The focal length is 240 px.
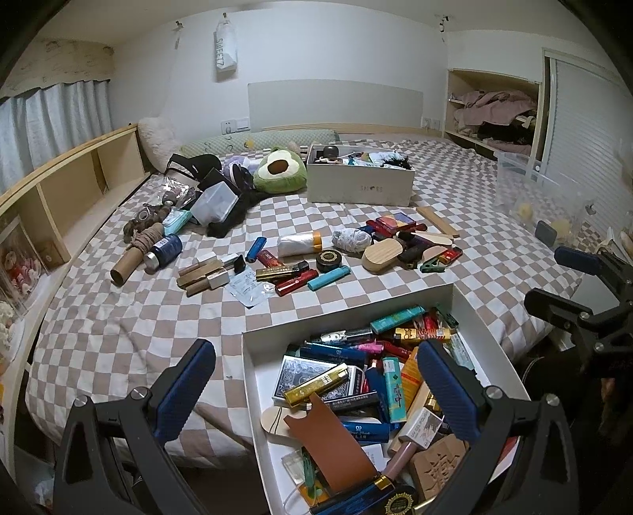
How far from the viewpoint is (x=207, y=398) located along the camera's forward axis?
247mm

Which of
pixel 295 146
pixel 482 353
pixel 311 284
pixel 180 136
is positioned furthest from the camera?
pixel 180 136

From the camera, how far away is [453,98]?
4.051 ft

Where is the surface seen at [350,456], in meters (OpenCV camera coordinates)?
(0.034, 0.173, 0.177)

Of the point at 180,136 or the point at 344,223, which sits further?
the point at 180,136

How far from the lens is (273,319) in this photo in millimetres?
362

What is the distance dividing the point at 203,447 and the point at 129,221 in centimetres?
64.8

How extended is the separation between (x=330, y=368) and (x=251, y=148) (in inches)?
49.41

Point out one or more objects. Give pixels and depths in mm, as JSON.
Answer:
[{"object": "red lighter", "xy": [296, 283], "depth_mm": 418}, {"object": "oval wooden block", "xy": [382, 256], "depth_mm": 438}, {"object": "shoe box", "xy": [359, 184], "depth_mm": 641}, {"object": "bed", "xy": [119, 337], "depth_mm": 295}, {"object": "avocado plush", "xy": [279, 170], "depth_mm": 696}, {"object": "card deck", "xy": [304, 374], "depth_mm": 270}]

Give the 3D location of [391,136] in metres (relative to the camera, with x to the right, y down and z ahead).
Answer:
(0.497, -0.869, 1.340)

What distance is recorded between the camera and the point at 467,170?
952 mm

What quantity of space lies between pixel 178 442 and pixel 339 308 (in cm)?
30.3

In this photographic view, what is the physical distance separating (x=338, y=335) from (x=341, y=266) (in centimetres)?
17.3

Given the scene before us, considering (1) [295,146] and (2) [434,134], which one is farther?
(2) [434,134]

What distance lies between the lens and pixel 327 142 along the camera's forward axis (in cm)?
125.6

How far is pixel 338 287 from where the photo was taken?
414 millimetres

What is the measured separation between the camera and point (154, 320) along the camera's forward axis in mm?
336

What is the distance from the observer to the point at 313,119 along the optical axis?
1.282 metres
